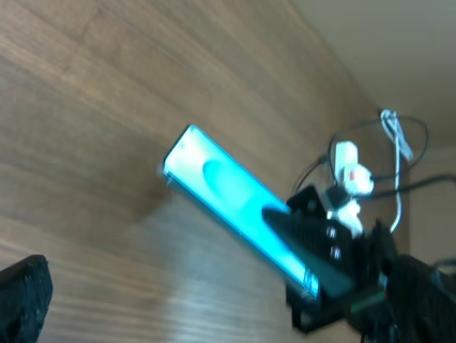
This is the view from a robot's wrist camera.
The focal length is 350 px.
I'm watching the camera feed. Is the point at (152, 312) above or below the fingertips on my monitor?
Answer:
Below.
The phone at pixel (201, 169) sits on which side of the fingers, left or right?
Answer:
Left.
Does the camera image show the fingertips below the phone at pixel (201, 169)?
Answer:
Yes.
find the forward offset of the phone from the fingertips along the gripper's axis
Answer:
14.7 centimetres.
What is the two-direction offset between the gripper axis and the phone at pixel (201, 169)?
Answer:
Left by 1.5 centimetres; down by 4.9 centimetres.
